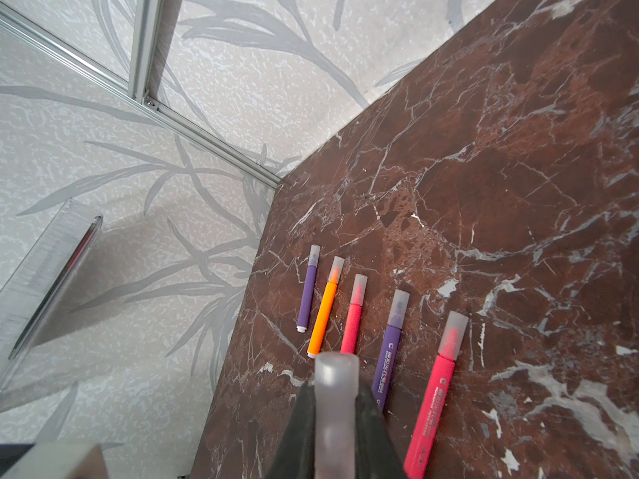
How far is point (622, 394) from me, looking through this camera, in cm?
14.3 cm from the camera.
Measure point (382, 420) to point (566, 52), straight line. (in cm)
Approximately 34.6 cm.
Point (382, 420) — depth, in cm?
Roughly 7.3 cm from the viewpoint.
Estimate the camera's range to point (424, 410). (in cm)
Looks like 21.5 cm.
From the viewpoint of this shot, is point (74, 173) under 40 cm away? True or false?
False
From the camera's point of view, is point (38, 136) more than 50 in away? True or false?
False
